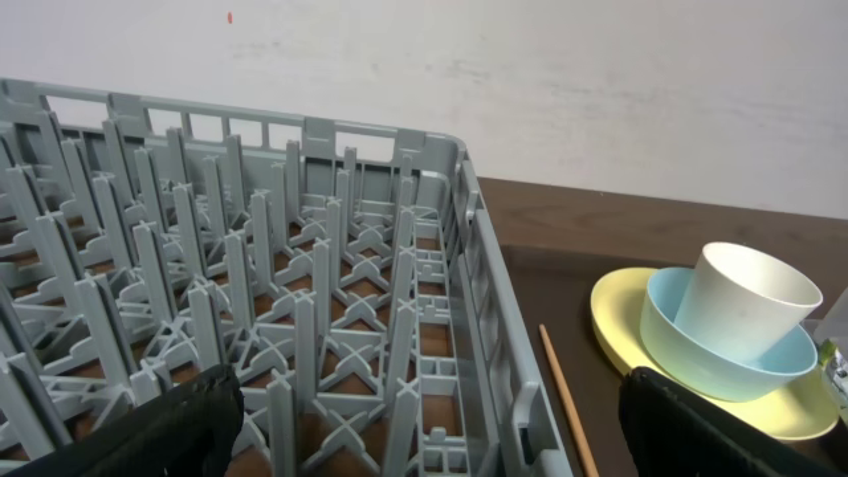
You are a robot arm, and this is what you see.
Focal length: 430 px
What is the depth gap between the gripper fingertips and the dish rack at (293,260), along the approach direction only, in m? Reply in plain English.
=> Looking down the gripper's axis, the fingertips are behind the dish rack by 0.244m.
Determine the left-right offset of the light blue bowl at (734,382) from the fingertips. [m] Reply in plain English.
=> The left/right gap between the gripper fingers and the light blue bowl measures 0.212m right.
Sideways, where's the dish rack compared to the fingertips, in m? Reply in plain English.
=> The left/right displacement of the dish rack relative to the tool tip is 0.112m left.
